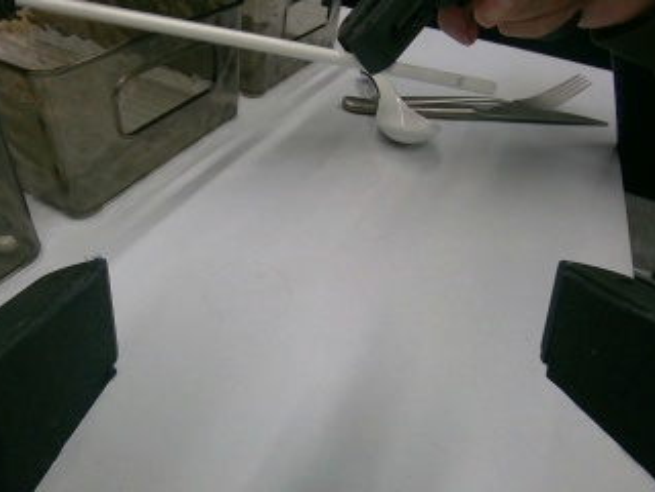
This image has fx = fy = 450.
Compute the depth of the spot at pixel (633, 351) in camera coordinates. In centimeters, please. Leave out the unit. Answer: 7.3
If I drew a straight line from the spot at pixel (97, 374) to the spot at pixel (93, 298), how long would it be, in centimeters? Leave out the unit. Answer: 1.4
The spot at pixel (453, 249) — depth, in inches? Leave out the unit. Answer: 9.8
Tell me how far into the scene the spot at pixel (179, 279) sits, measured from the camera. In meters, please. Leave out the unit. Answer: 0.202
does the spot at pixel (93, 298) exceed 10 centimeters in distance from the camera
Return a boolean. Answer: false
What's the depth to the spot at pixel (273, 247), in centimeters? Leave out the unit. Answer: 22.8
